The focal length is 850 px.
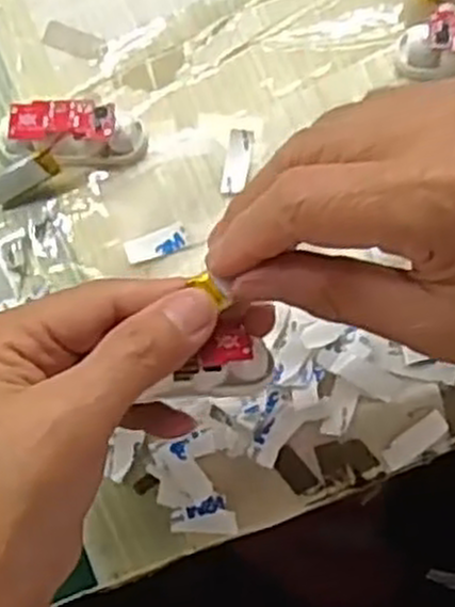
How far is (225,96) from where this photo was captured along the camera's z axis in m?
0.365

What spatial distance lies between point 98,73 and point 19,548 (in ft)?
0.718

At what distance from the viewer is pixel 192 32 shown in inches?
14.74

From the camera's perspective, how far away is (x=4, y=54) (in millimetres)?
378

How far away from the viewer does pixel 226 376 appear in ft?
0.924

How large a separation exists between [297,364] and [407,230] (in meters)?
0.125

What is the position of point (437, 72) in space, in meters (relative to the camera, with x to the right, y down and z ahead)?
(0.083, -0.091, 0.358)

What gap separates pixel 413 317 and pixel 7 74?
0.225 metres

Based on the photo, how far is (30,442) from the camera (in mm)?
232

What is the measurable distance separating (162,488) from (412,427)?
101mm

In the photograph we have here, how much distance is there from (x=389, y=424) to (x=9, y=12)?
0.241 metres

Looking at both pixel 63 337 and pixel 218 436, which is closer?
pixel 63 337

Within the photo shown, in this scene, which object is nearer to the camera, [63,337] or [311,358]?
[63,337]

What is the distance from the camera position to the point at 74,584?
1.072 feet

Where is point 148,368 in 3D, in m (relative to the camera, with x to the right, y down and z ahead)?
(-0.024, 0.020, 0.251)

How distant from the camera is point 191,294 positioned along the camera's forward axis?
26.5 centimetres

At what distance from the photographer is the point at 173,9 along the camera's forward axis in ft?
1.233

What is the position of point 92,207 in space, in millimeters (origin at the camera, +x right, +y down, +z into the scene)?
(-58, -40, 360)

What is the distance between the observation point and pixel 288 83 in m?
0.365

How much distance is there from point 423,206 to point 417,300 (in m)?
0.034
